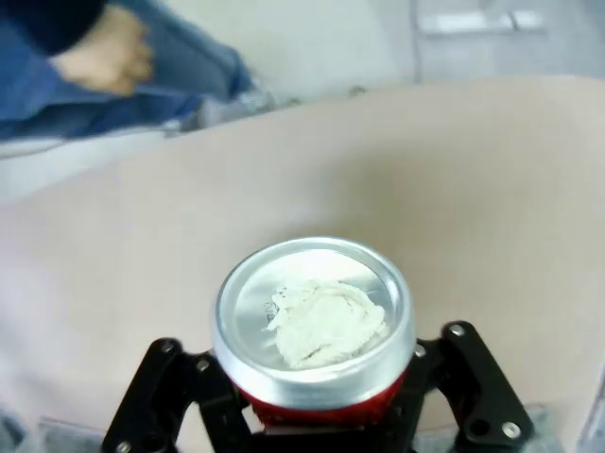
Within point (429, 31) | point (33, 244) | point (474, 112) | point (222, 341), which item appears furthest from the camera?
point (429, 31)

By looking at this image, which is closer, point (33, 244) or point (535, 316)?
point (535, 316)

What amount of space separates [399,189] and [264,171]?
3.33 inches

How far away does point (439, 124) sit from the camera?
18.9 centimetres

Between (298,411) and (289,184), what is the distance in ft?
0.490

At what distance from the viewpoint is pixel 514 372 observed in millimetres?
225

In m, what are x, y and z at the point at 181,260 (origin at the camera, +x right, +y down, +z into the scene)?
(-0.088, 0.019, 0.240)

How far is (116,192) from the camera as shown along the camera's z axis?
0.769 feet

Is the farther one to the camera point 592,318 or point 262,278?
point 592,318

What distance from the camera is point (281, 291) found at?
0.110m

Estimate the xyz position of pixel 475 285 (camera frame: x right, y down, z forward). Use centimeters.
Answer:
(11.7, 3.5, 21.3)

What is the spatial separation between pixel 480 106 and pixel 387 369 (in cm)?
17.1

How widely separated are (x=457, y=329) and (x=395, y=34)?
95.8 cm

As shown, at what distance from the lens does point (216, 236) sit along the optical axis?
231mm

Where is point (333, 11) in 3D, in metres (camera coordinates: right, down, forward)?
(0.087, -0.632, 0.840)

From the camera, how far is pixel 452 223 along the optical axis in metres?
0.204

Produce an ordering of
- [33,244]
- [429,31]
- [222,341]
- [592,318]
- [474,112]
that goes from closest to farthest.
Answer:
[222,341] → [474,112] → [592,318] → [33,244] → [429,31]

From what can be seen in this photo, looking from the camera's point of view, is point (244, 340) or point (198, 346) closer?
point (244, 340)

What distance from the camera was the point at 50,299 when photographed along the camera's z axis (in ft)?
0.920

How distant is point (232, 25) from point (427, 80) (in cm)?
59.5

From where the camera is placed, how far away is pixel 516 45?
766 mm

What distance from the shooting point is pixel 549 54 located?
746 millimetres

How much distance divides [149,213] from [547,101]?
11.29 inches
